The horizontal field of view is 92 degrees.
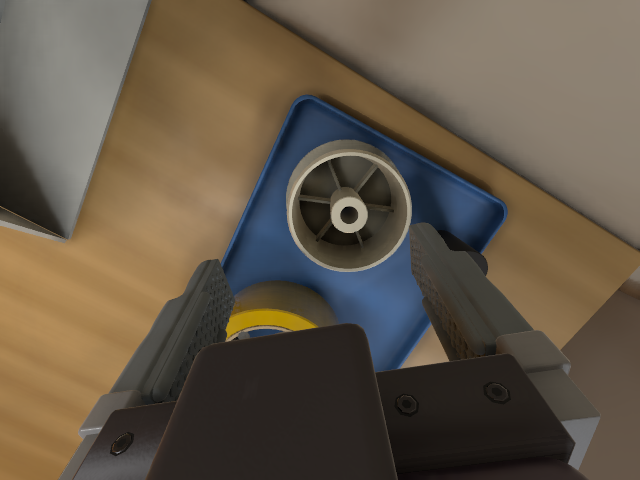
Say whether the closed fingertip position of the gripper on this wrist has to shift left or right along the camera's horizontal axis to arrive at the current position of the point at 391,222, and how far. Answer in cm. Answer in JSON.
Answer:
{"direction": "right", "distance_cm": 5.2}

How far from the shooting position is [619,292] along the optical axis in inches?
25.57

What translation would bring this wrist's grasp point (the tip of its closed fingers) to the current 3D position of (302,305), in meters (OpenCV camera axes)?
(-0.011, 0.034, 0.062)

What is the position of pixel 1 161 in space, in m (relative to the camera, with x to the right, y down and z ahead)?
(-0.238, -0.059, 0.229)

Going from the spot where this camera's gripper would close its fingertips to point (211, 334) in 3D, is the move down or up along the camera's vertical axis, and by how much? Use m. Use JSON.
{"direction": "down", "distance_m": 0.028}

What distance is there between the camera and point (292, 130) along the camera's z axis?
0.216 m

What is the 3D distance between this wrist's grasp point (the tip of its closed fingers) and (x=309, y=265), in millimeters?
88

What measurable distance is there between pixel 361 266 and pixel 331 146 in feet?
0.289

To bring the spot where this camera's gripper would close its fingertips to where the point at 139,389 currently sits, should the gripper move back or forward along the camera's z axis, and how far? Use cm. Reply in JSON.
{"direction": "back", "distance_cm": 6.8}

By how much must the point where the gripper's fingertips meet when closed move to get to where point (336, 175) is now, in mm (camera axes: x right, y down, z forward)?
(14, -59, 64)

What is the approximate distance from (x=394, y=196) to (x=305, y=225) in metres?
0.067

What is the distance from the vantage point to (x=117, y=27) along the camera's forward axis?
20.2 centimetres

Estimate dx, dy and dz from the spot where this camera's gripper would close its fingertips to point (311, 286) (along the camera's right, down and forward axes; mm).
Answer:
(-5, 25, 93)

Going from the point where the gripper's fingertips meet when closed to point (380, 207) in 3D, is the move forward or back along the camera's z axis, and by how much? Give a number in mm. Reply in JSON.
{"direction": "forward", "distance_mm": 59}

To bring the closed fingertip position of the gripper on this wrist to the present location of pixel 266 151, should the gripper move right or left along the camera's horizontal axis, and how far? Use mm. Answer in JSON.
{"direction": "left", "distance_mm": 38}

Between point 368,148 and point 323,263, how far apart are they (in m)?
0.089

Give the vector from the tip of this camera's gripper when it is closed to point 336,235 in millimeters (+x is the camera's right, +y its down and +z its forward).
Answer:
(14, -16, 77)

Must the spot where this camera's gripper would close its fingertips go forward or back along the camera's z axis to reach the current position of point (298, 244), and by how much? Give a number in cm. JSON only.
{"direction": "forward", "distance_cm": 2.9}

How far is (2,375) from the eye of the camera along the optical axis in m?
0.290

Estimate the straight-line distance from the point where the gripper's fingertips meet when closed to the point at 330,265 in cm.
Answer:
3.5
